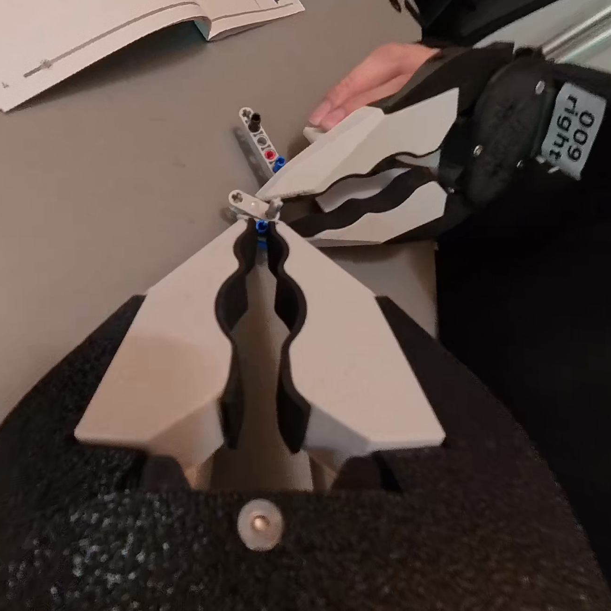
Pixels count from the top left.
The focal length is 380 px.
distance camera to the grey beam at (259, 142):
18.0 centimetres
the small grey connector at (245, 204) range from camera:
15.3 centimetres
distance between the small grey connector at (245, 204) and the grey beam at (259, 142):
4.7 centimetres
